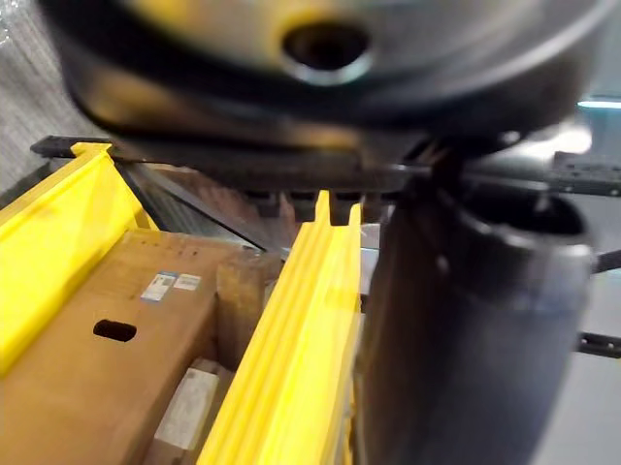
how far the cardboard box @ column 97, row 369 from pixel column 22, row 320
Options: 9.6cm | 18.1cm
18.1cm
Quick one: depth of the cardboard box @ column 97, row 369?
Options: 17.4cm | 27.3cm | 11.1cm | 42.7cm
42.7cm
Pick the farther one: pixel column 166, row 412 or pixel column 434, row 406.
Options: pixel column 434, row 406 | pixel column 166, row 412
pixel column 166, row 412
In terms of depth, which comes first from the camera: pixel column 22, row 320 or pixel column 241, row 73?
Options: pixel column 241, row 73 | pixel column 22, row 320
pixel column 241, row 73
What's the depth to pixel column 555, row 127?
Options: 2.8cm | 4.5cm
4.5cm
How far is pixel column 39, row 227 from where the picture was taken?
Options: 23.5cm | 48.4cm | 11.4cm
48.4cm
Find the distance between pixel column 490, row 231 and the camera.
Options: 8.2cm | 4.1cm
4.1cm
